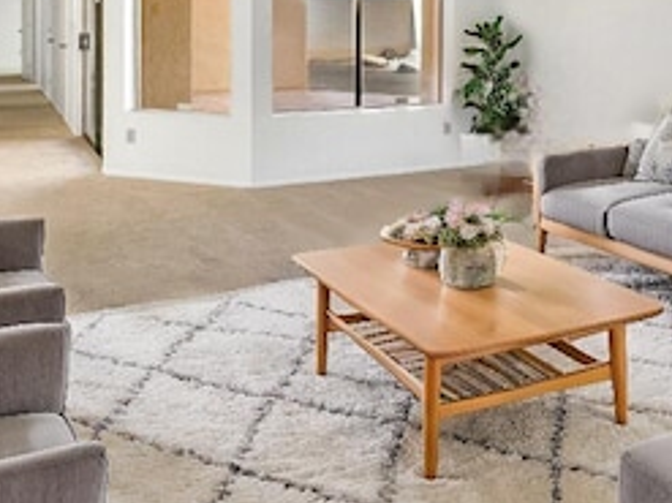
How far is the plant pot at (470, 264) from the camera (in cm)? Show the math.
Edge pixels: (438, 266), (501, 266)
True size: about 22.4 cm
Size in pixels = 501 - 438 = 63 px
Focal length: about 990 px
Depth = focal length * true size / size in pixels = 990 * 22.4 / 63 = 352.0 cm
